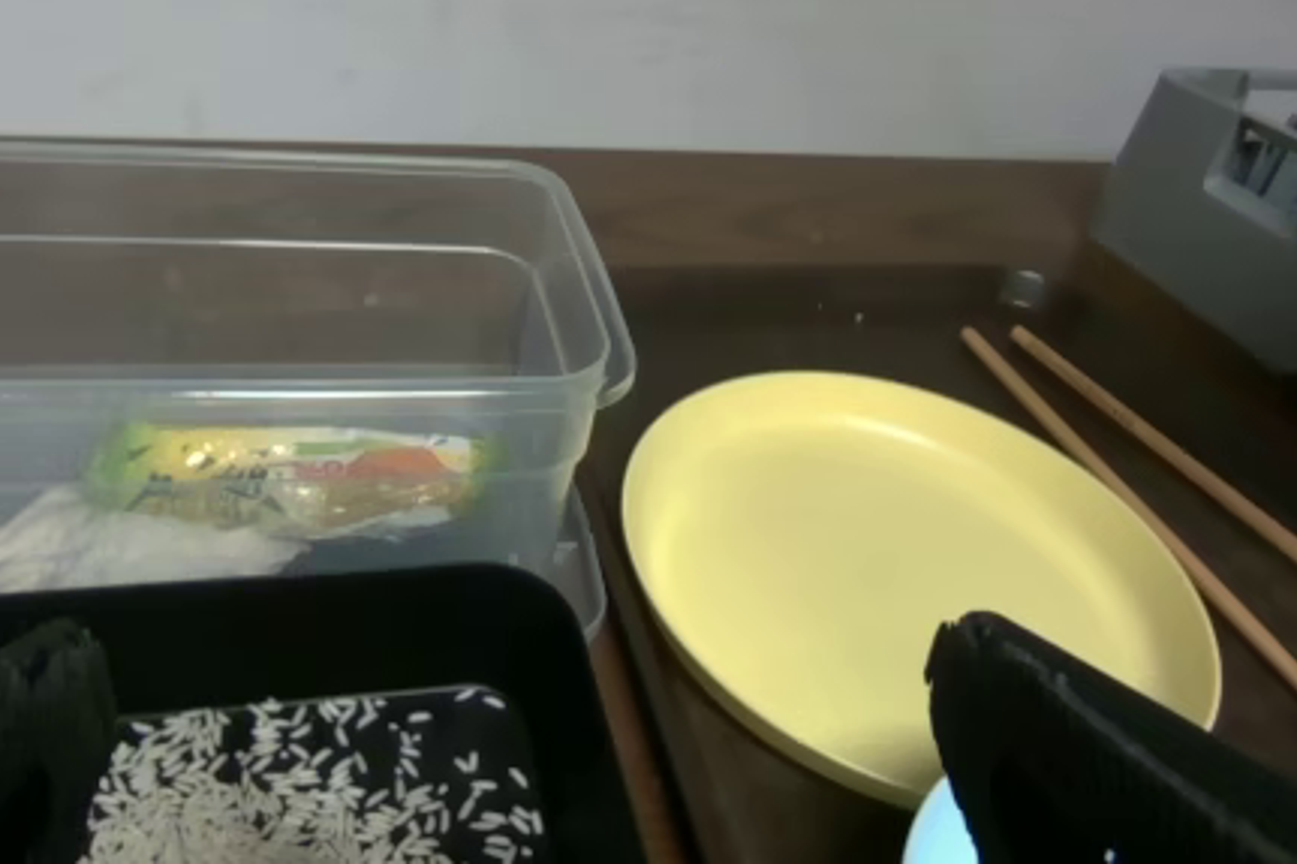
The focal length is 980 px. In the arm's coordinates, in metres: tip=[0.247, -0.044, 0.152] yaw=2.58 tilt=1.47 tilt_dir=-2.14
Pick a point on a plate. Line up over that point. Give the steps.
Plate: at (847, 513)
Going straight down, the gripper lands: below the picture
Error right in the picture ≈ 0.136 m
Error up in the picture ≈ 0.199 m
Picture right, in the arm's axes = (cos(yaw), sin(yaw)) = (cos(2.58), sin(2.58)) = (-0.846, 0.533)
Picture up, in the arm's axes = (-sin(yaw), cos(yaw)) = (-0.533, -0.846)
Move = error right × picture right + error up × picture up = 0.136 × (-0.846, 0.533) + 0.199 × (-0.533, -0.846) = (-0.221, -0.096) m
Target = tip + move = (0.247, -0.044) + (-0.221, -0.096) = (0.026, -0.140) m
Length of the move = √((-0.221)² + (-0.096)²) = 0.241 m
Already lined up (within 0.02 m)? 0.241 ≥ 0.02, so no
